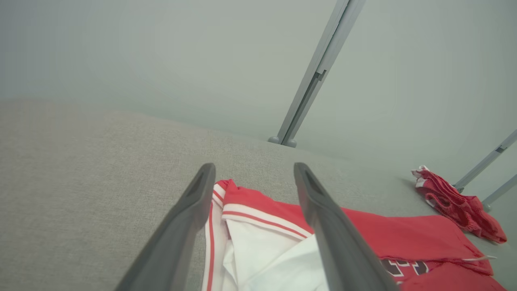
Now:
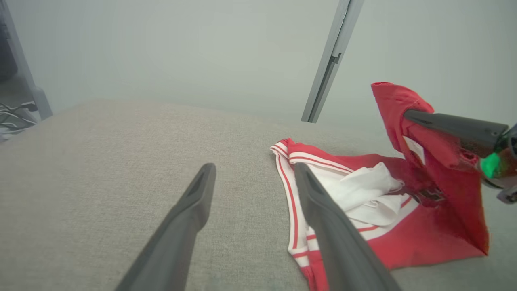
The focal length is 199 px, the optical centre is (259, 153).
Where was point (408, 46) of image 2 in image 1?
[393, 72]
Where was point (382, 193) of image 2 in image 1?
hidden
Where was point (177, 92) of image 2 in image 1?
[138, 90]
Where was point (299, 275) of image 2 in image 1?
out of view
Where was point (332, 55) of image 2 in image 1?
[316, 72]
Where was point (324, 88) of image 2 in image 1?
[304, 104]
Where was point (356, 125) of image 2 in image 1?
[333, 145]
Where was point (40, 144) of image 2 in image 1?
out of view
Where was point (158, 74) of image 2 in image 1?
[115, 66]
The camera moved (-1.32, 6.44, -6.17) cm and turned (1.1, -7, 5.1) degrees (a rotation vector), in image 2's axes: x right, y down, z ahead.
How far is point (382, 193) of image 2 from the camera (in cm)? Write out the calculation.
Match in image 1: hidden, so can't triangulate
Estimated depth ≈ 23.7 cm
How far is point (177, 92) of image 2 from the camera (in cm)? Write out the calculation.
Match in image 1: (138, 90)
Lens distortion: small
Corrected for the turn = (138, 90) rotated by (-1.1, 7, -5.1) degrees = (165, 107)
Disparity in y = 107 − 92 = 15 px
Pixels from centre = 107 − 153 = -46 px
Depth = (focal length × move down − pixels from centre × move ahead) / disparity = (199 × 6.44 − (-46) × (-6.17)) / 15 = (1281.56 − 283.82) / 15 = 997.74 / 15 = 66.5 cm
